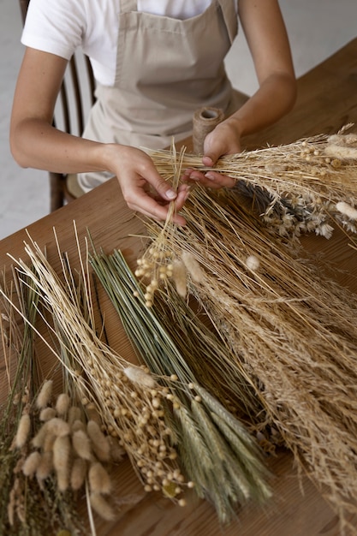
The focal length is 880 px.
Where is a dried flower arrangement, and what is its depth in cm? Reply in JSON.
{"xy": [193, 400], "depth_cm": 139.5}
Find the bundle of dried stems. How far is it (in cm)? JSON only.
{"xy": [106, 378], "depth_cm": 143.4}
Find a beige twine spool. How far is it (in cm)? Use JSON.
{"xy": [205, 125], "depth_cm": 168.5}
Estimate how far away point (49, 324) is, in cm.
156.8
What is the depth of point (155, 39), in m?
1.825
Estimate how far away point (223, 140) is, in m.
1.648
